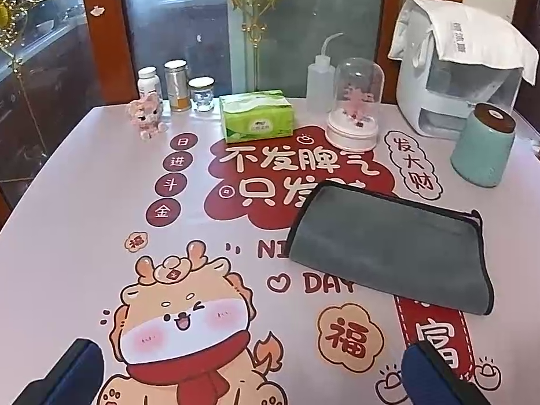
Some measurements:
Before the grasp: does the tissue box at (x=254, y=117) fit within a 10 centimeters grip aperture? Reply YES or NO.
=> NO
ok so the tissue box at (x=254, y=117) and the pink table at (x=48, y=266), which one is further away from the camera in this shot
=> Probably the tissue box.
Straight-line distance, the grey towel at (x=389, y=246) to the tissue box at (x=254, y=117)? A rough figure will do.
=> They're about 34 centimeters apart.
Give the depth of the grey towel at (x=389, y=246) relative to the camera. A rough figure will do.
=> I'd say 47 centimeters.
